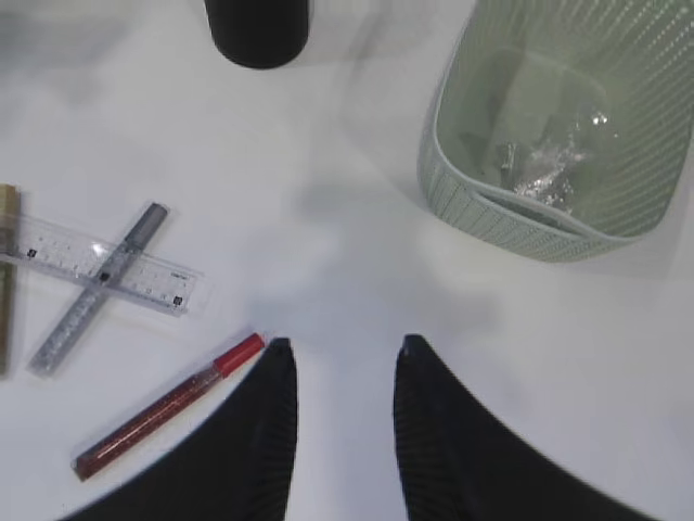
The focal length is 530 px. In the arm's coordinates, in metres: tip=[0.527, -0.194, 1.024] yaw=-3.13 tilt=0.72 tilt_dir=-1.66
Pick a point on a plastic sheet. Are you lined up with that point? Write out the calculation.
Plastic sheet: at (548, 163)
Where the gripper would land, going straight down: (307, 381)
Gap right in the picture ≈ 0.166 m
Gap up in the picture ≈ 0.145 m
Picture right, in the arm's axes = (cos(yaw), sin(yaw)) = (cos(-3.13), sin(-3.13)) = (-1.000, -0.012)
Picture up, in the arm's axes = (-sin(yaw), cos(yaw)) = (0.012, -1.000)
Move = gap right × picture right + gap up × picture up = 0.166 × (-1.000, -0.012) + 0.145 × (0.012, -1.000) = (-0.164, -0.147) m
Target = tip + move = (0.527, -0.194) + (-0.164, -0.147) = (0.363, -0.341) m
Distance to move = √((-0.164)² + (-0.147)²) = 0.220 m
Lined up (within 0.02 m)? 0.220 ≥ 0.02, so no
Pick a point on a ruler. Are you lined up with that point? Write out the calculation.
Ruler: at (100, 261)
Where the gripper would land, going straight down: (307, 381)
Gap right in the picture ≈ -0.140 m
Gap up in the picture ≈ 0.082 m
Picture right, in the arm's axes = (cos(yaw), sin(yaw)) = (cos(-3.13), sin(-3.13)) = (-1.000, -0.012)
Picture up, in the arm's axes = (-sin(yaw), cos(yaw)) = (0.012, -1.000)
Move = gap right × picture right + gap up × picture up = -0.140 × (-1.000, -0.012) + 0.082 × (0.012, -1.000) = (0.141, -0.080) m
Target = tip + move = (0.527, -0.194) + (0.141, -0.080) = (0.668, -0.274) m
Distance to move = √(0.141² + (-0.080)²) = 0.162 m
Lined up (within 0.02 m)? 0.162 ≥ 0.02, so no
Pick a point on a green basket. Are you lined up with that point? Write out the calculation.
Green basket: at (477, 207)
Where the gripper would land, going straight down: (307, 381)
Gap right in the picture ≈ 0.103 m
Gap up in the picture ≈ 0.102 m
Picture right, in the arm's axes = (cos(yaw), sin(yaw)) = (cos(-3.13), sin(-3.13)) = (-1.000, -0.012)
Picture up, in the arm's axes = (-sin(yaw), cos(yaw)) = (0.012, -1.000)
Move = gap right × picture right + gap up × picture up = 0.103 × (-1.000, -0.012) + 0.102 × (0.012, -1.000) = (-0.102, -0.103) m
Target = tip + move = (0.527, -0.194) + (-0.102, -0.103) = (0.425, -0.297) m
Distance to move = √((-0.102)² + (-0.103)²) = 0.145 m
Lined up (within 0.02 m)? 0.145 ≥ 0.02, so no
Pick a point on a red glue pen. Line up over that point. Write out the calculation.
Red glue pen: at (164, 407)
Where the gripper would land, going straight down: (307, 381)
Gap right in the picture ≈ -0.087 m
Gap up in the picture ≈ -0.014 m
Picture right, in the arm's axes = (cos(yaw), sin(yaw)) = (cos(-3.13), sin(-3.13)) = (-1.000, -0.012)
Picture up, in the arm's axes = (-sin(yaw), cos(yaw)) = (0.012, -1.000)
Move = gap right × picture right + gap up × picture up = -0.087 × (-1.000, -0.012) + (-0.014) × (0.012, -1.000) = (0.087, 0.015) m
Target = tip + move = (0.527, -0.194) + (0.087, 0.015) = (0.614, -0.179) m
Distance to move = √(0.087² + 0.015²) = 0.088 m
Lined up to begin with (within 0.02 m)? 0.088 ≥ 0.02, so no
